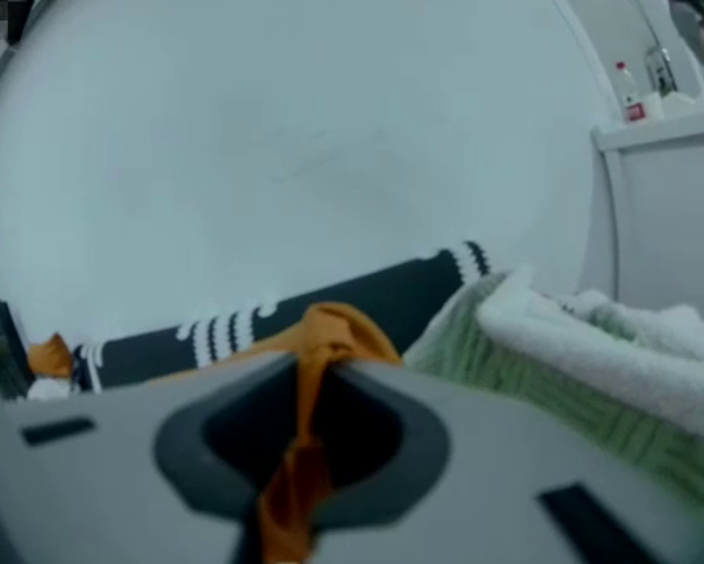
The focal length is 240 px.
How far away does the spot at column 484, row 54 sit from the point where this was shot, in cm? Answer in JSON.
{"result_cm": 43.3}
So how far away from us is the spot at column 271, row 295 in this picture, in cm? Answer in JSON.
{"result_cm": 58.7}
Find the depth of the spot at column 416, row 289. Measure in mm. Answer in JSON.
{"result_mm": 540}
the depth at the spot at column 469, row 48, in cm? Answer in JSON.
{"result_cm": 42.8}
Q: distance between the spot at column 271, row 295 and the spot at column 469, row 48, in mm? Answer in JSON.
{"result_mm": 842}
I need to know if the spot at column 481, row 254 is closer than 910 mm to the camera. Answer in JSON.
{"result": true}
